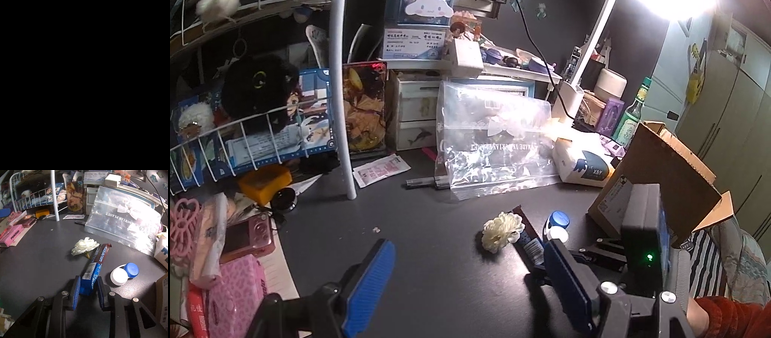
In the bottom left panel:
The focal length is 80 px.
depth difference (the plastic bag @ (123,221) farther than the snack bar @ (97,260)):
62 millimetres
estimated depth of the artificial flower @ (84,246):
143 millimetres
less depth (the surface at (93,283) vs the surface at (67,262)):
the surface at (93,283)
